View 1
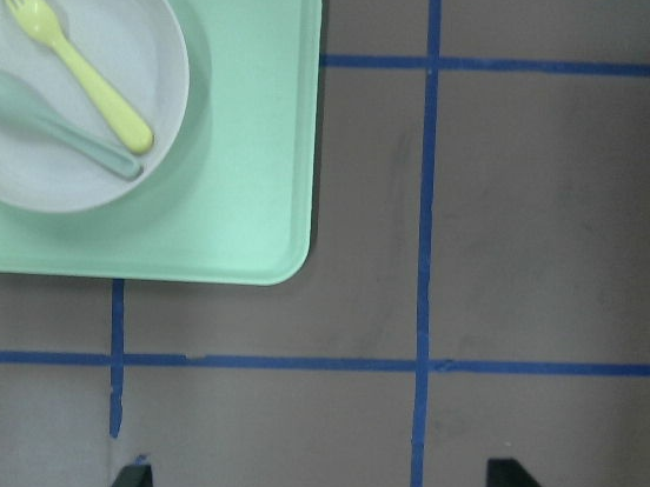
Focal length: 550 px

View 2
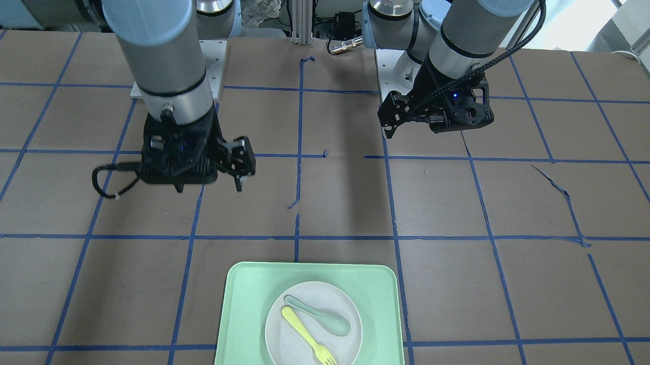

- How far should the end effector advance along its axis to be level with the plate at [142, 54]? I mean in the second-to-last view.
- 0.278 m.
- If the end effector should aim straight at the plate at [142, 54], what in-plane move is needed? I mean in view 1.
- Left by 0.115 m, up by 0.201 m.
